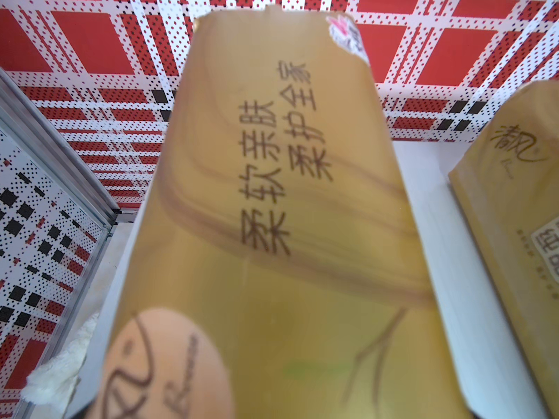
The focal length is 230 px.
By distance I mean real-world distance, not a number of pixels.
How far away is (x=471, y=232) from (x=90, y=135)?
55.9 cm

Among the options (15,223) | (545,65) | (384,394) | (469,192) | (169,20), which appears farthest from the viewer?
(15,223)

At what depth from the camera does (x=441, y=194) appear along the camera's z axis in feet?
0.561

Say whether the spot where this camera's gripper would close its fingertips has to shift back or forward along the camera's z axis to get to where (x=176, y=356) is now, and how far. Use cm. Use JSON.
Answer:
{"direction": "back", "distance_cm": 5.0}

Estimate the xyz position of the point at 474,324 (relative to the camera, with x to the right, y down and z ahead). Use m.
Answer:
(0.100, 0.055, 0.123)

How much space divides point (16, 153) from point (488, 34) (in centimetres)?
72.1

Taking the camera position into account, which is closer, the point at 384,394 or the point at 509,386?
the point at 384,394

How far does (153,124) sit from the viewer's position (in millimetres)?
408

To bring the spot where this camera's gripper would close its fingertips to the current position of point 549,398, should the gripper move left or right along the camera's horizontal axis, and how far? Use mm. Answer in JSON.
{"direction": "right", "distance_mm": 118}

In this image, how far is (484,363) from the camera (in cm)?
11.3

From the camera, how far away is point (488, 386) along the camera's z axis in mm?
109

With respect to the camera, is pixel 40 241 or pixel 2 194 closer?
pixel 2 194

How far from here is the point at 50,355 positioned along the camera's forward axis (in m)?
0.438

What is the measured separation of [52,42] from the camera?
11.77 inches

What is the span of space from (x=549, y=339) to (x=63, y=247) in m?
0.666

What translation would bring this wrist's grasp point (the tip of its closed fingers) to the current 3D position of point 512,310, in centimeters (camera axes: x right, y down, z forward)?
(12.0, -0.1, 2.7)

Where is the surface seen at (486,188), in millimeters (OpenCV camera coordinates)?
(124, -12, 143)

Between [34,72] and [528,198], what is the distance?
1.802 ft

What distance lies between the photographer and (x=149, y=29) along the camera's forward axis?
292mm

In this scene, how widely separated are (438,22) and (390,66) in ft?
0.213

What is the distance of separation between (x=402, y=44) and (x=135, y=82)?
38.2 centimetres

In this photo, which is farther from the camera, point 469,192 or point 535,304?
point 469,192

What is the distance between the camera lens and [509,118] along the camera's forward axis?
0.431 ft

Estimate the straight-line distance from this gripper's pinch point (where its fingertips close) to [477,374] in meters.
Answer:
0.097

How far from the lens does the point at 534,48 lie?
32.4 centimetres

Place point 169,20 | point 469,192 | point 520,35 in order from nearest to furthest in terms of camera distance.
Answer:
point 469,192, point 169,20, point 520,35

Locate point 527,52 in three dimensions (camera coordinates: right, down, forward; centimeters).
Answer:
(34.2, -20.2, 32.8)
